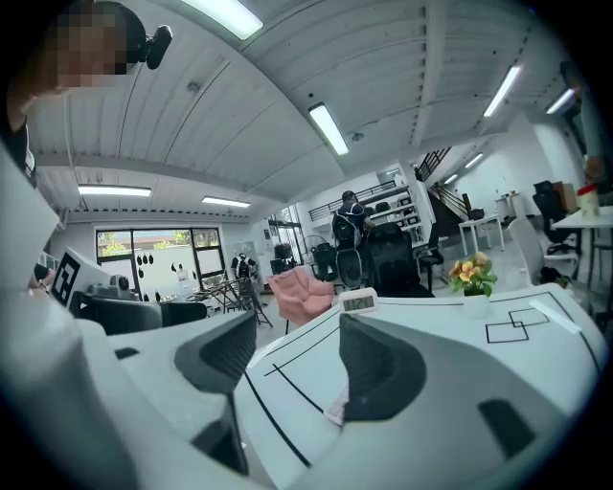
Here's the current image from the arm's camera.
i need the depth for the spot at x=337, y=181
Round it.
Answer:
3.5 m
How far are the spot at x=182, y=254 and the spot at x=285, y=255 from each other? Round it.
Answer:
3.2 m
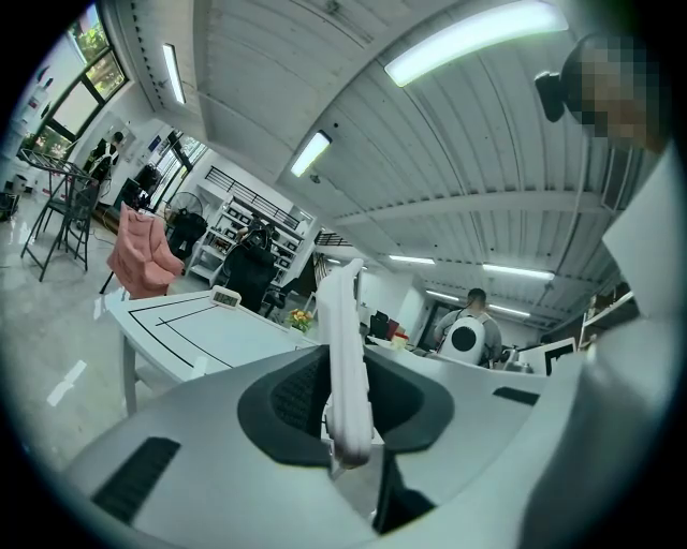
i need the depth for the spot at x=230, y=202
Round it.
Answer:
2.9 m
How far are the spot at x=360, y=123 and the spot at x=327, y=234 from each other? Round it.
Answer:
4.4 m
